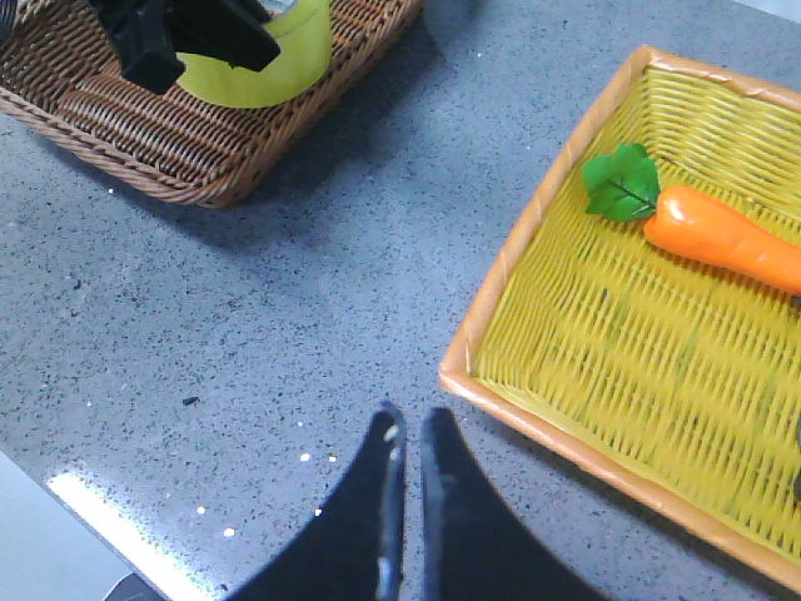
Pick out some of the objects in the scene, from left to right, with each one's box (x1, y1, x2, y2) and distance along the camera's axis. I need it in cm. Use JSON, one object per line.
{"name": "brown wicker basket", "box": [0, 0, 422, 208], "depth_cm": 46.5}
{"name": "yellow woven tray", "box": [441, 48, 801, 592], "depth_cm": 35.1}
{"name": "orange toy carrot", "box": [582, 144, 801, 295], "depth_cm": 36.8}

